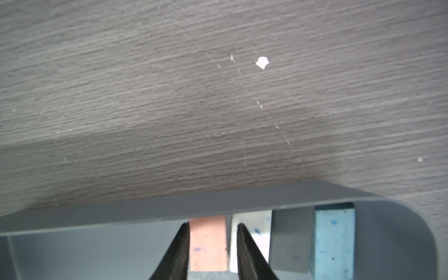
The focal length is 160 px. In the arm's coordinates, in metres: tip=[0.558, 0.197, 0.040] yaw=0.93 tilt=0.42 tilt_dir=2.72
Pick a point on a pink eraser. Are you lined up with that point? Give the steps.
Pink eraser: at (208, 243)
Spot straight below the gripper: (219, 224)
Offset right in the image: about -0.007 m
Offset up in the image: about -0.013 m
Image right, in the arm's axes = (cos(yaw), sin(yaw)) = (cos(0.93), sin(0.93)) = (0.598, 0.802)
Image up, in the arm's axes = (-sin(yaw), cos(yaw)) = (-0.802, 0.598)
Move = offset right * image right + offset up * image up = -0.007 * (0.598, 0.802) + (-0.013) * (-0.802, 0.598) = (0.006, -0.013) m
New position = tip + move = (0.558, 0.197) + (0.006, -0.013) = (0.564, 0.184) m
Length of the move = sqrt(0.006^2 + (-0.013)^2) = 0.014 m
Lined up (within 0.02 m)? 0.014 < 0.02, so yes
